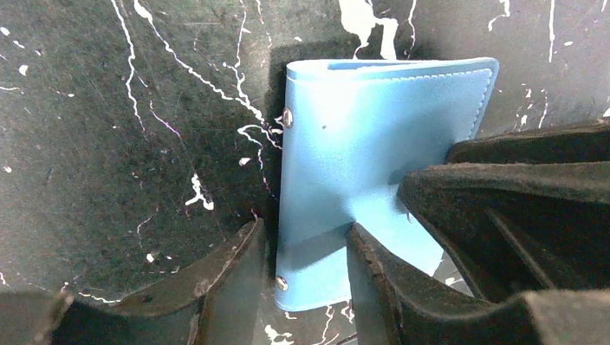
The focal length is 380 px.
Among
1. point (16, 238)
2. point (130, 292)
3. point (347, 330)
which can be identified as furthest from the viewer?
point (347, 330)

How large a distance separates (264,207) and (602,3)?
0.17 metres

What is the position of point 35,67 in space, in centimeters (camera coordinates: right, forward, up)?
(-6.9, 9.6, 2.7)

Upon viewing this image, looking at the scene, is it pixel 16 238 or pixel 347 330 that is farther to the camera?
pixel 347 330

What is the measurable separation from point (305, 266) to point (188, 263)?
0.05 m

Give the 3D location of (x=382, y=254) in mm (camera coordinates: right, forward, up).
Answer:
(22, 106, -23)

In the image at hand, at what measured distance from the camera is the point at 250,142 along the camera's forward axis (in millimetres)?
129

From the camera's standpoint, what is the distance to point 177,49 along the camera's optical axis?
0.349 feet

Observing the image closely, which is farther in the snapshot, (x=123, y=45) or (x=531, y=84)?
(x=531, y=84)

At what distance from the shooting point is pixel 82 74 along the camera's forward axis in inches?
3.94

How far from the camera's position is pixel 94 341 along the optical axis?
1.50 inches

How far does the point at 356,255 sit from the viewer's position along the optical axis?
11.4cm

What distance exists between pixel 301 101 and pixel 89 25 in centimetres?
5.9

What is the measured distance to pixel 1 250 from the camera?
4.52 inches

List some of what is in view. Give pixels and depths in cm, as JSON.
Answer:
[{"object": "card holder", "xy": [372, 136], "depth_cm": 12.7}]

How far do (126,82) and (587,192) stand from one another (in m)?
0.12

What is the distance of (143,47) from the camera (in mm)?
103

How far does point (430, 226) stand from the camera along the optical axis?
0.12 meters
